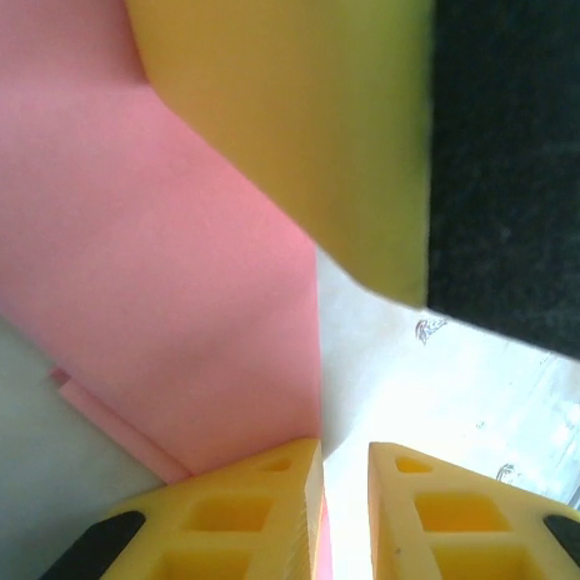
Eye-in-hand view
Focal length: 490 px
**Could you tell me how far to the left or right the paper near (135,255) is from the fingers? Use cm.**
Left by 2.5 centimeters

